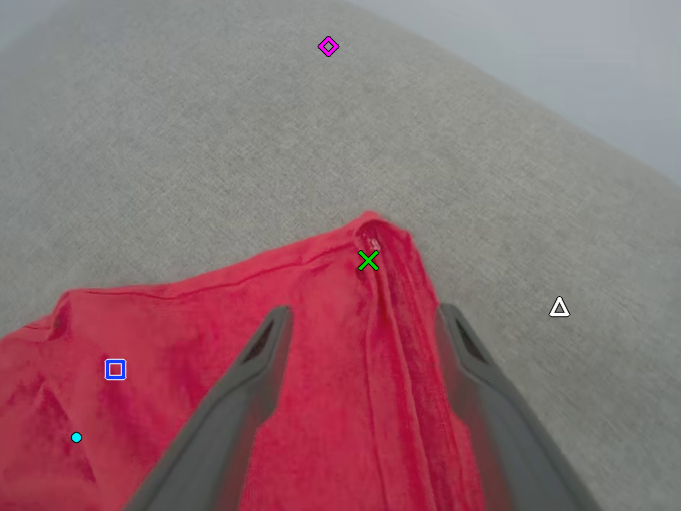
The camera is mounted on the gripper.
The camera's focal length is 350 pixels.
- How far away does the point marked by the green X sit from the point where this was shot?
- 193 millimetres
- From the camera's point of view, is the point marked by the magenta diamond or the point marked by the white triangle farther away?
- the point marked by the magenta diamond
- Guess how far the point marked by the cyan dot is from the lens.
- 185 millimetres
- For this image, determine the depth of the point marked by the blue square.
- 185 millimetres
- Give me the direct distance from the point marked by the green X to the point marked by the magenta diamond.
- 184 millimetres
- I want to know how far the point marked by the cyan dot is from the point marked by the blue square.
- 42 millimetres
